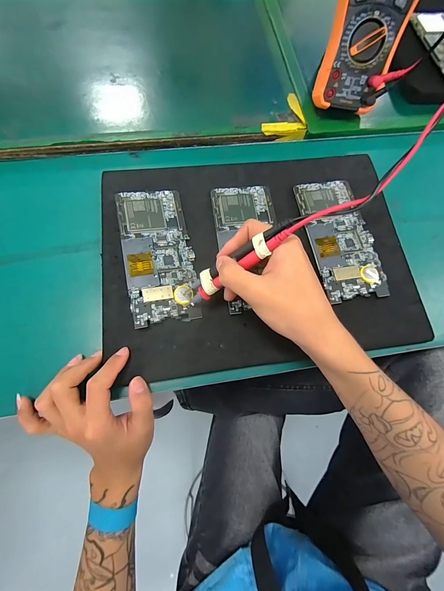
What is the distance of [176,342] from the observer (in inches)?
11.08

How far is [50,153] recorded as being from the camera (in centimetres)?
34.4

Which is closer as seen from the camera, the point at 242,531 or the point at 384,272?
the point at 384,272

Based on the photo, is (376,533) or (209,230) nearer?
(209,230)

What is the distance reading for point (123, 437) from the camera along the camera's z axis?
0.847 feet

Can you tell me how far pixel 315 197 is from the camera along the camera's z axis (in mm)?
341

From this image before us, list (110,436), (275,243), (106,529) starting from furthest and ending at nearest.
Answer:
(106,529), (110,436), (275,243)

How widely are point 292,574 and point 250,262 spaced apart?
376mm

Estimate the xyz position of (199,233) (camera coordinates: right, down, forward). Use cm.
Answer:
(-2.5, -7.1, 32.0)

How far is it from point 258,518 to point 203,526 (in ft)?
0.263

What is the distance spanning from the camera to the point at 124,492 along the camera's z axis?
28.3cm

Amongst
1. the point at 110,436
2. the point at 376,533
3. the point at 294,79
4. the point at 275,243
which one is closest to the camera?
the point at 275,243

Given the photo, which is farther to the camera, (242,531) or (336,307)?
(242,531)

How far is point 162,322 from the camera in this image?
0.936ft

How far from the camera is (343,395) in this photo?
25.3 cm

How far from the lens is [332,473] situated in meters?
0.451

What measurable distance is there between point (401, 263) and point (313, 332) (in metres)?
0.188

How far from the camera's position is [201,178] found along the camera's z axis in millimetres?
340

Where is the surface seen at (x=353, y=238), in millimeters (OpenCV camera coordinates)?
(152, -66, 328)

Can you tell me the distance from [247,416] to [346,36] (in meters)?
0.529

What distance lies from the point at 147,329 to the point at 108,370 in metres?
0.052

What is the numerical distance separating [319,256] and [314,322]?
123 mm

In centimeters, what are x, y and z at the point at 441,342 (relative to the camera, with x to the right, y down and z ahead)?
(24.0, 5.1, 31.3)
